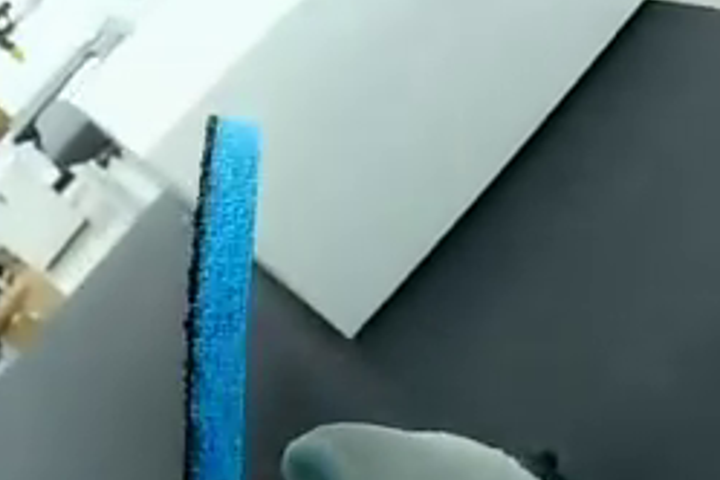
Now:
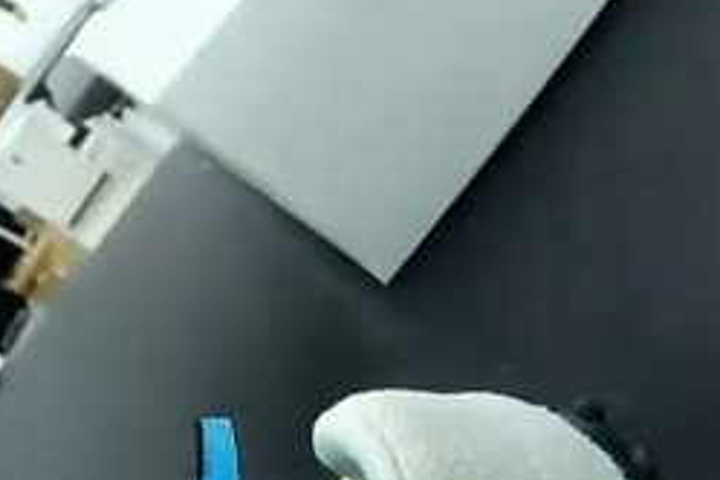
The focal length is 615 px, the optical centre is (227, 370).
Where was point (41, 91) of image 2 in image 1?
[31, 132]
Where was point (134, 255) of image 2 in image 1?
[112, 300]
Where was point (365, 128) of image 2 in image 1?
[340, 190]
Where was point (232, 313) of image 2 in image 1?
hidden
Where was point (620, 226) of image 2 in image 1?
[574, 290]
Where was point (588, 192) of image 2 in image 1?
[546, 258]
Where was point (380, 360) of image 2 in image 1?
[341, 407]
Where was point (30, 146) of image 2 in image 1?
[15, 186]
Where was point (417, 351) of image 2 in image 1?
[376, 402]
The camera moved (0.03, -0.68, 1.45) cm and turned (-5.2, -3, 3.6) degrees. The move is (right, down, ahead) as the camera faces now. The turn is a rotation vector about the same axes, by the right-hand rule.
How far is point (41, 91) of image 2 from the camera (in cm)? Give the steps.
Same point in image 1: (31, 132)
Lens distortion: too large to triangulate
Depth ≈ 239.7 cm
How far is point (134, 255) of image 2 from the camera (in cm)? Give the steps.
Same point in image 1: (112, 300)
Lens distortion: small
Without the rotation = (112, 300) rotated by (5.2, 3, -3.6) degrees = (138, 250)
Shift in y = 250 - 255 = -5 px, too small to triangulate
Depth ≈ 54.9 cm
